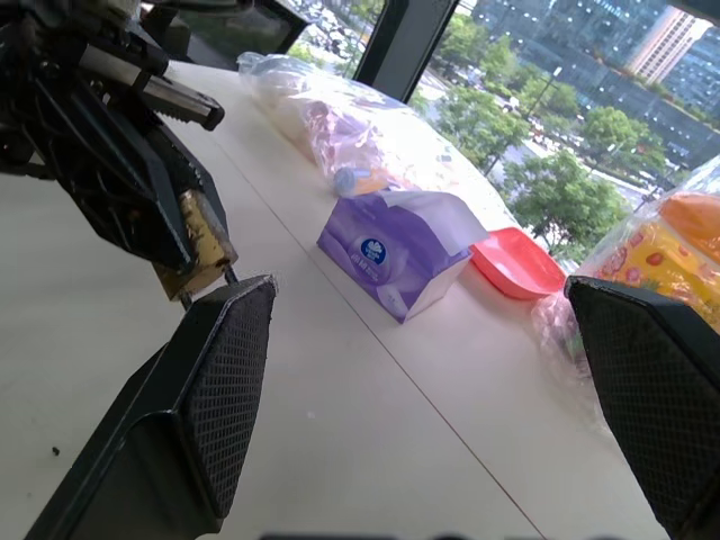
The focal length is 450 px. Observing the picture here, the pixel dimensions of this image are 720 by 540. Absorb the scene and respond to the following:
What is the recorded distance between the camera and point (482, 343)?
409mm

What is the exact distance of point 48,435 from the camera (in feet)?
0.671

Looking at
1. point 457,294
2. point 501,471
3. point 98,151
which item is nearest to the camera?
point 98,151

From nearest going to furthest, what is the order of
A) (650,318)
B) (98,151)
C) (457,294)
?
(650,318), (98,151), (457,294)

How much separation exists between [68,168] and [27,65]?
28 mm

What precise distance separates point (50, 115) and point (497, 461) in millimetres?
312

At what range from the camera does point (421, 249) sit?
1.092 ft

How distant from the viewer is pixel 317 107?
1.621 ft

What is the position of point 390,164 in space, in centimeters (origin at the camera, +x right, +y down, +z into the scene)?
(3.8, -11.0, 46.7)

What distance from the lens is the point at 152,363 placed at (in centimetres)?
7.2

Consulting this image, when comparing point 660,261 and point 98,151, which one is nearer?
point 98,151

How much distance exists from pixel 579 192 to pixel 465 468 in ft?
3.067

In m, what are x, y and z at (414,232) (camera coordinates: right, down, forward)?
(0.045, -0.028, 0.330)

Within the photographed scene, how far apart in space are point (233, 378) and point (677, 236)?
396mm

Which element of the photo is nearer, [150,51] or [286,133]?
[150,51]

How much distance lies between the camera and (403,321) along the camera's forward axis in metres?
0.378

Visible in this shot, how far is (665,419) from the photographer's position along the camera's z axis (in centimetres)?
6.8

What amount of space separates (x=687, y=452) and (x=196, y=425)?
2.79 inches

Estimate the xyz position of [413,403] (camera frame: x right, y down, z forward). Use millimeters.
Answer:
(42, 96, 319)

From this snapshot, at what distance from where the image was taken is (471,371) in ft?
1.218

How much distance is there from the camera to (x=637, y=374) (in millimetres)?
75

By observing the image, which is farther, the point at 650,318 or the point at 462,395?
the point at 462,395

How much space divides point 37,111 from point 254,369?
97mm
